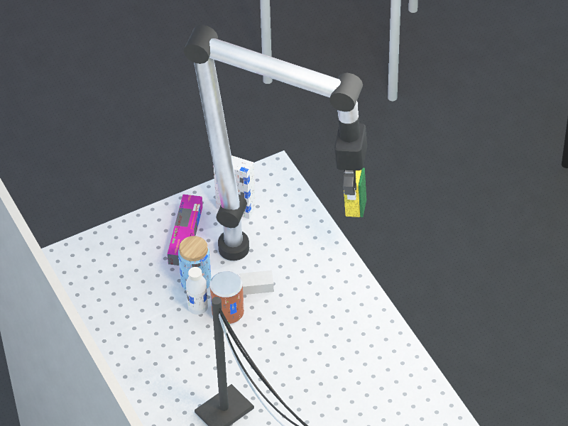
Input: how about the jar at (x=194, y=257), is it farther than 10 m from the camera
Output: No.
Input: how about the box at (x=184, y=224), is it farther than 3 m from the camera
Output: Yes.
Input: how about the surface at (x=228, y=248), is it farther than 10 m from the camera
Output: No.
Input: how about the surface at (x=183, y=258), is it farther than 3 m from the camera
Output: Yes.
